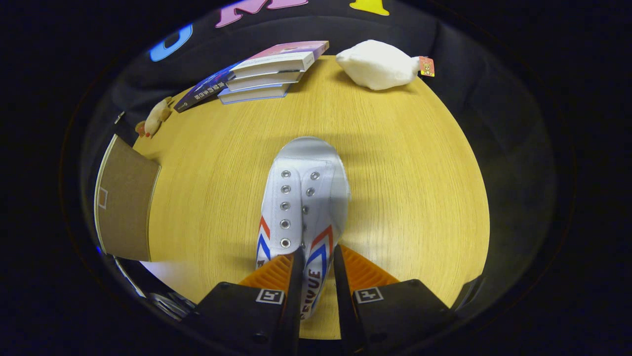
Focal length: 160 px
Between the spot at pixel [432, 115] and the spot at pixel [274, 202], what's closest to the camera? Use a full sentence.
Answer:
Comparing the spot at pixel [432, 115] and the spot at pixel [274, 202], the smaller distance from the camera belongs to the spot at pixel [274, 202].
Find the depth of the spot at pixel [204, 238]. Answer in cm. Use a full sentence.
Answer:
In camera coordinates, the spot at pixel [204, 238] has a depth of 18.1 cm.
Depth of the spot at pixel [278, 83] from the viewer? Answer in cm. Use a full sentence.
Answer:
The estimated depth of the spot at pixel [278, 83] from the camera is 24.9 cm.
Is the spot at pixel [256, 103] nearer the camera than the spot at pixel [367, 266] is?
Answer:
no
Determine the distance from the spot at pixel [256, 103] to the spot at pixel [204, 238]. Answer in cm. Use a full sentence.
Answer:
The spot at pixel [256, 103] and the spot at pixel [204, 238] are 30.7 cm apart.
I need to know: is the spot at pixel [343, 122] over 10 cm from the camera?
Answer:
yes
